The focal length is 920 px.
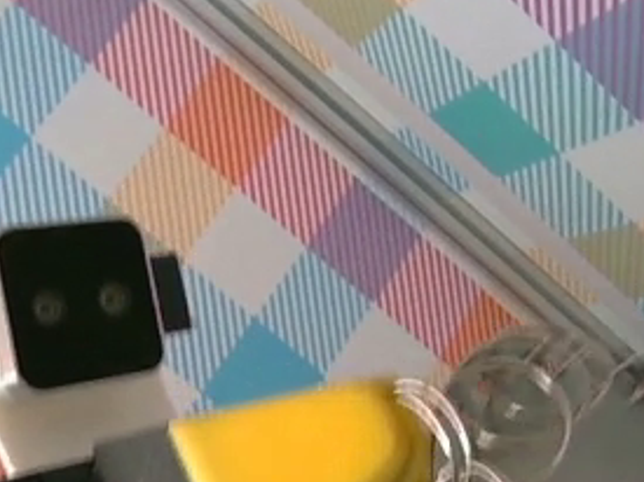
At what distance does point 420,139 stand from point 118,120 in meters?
0.278

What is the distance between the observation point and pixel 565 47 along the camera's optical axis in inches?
27.64

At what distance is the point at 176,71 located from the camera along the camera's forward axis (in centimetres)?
87.0

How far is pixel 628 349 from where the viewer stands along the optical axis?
990mm

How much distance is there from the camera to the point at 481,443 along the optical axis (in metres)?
0.157

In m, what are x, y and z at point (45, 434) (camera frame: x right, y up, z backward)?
(-0.067, -0.046, -0.213)

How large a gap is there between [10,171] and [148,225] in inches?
5.20

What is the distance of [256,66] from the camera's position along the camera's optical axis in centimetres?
88.8

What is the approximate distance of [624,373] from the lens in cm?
99.3

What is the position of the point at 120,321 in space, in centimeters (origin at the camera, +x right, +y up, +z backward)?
(-5.1, -2.0, -22.7)

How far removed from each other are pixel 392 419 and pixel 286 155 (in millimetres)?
756

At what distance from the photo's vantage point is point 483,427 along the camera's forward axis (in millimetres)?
159

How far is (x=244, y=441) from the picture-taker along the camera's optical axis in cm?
15.7

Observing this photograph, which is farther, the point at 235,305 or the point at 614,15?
the point at 235,305

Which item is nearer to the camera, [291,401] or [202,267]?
[291,401]

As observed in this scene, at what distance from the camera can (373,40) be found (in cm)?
81.4

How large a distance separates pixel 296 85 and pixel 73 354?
0.696m

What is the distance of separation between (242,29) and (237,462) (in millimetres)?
759

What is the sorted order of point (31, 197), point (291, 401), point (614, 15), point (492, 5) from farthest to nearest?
point (31, 197) → point (492, 5) → point (614, 15) → point (291, 401)

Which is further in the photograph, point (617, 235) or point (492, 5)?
point (617, 235)

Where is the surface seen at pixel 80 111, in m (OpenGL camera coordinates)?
(-0.218, 0.117, -0.827)

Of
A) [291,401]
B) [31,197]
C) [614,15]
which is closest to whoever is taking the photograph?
[291,401]

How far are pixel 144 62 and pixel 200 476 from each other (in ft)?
2.446
